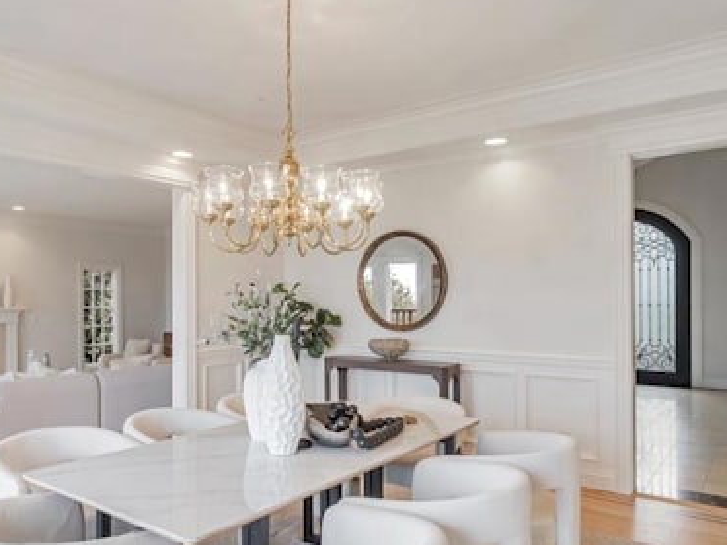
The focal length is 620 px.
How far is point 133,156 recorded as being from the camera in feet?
14.2

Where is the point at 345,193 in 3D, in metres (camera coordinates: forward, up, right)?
(2.85, 0.36, -0.09)

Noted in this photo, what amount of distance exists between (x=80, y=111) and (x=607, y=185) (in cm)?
345

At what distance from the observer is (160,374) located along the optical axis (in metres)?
5.74

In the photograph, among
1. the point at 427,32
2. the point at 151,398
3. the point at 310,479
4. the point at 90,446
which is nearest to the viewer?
the point at 310,479

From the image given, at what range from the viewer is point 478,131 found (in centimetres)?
433

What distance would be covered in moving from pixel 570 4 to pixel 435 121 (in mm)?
1581

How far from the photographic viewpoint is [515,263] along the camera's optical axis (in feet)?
15.3

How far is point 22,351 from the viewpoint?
8.41 meters

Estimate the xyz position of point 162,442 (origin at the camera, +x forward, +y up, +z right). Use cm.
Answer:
(252, -73, -85)

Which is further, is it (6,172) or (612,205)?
(6,172)

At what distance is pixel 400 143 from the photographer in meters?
4.70

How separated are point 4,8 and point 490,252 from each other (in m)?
3.42

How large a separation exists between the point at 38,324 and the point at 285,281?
505 cm

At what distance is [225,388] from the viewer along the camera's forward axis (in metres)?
5.08

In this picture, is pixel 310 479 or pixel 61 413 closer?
pixel 310 479

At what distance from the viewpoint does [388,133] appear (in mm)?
4756

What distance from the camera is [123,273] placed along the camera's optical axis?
9856 millimetres

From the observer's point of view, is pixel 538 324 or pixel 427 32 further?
pixel 538 324

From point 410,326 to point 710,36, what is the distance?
2731 millimetres

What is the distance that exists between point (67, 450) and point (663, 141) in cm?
387

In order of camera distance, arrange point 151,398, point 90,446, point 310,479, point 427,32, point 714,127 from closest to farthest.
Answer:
point 310,479, point 90,446, point 427,32, point 714,127, point 151,398

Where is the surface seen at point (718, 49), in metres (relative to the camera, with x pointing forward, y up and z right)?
(3.51, 1.18, 1.87)
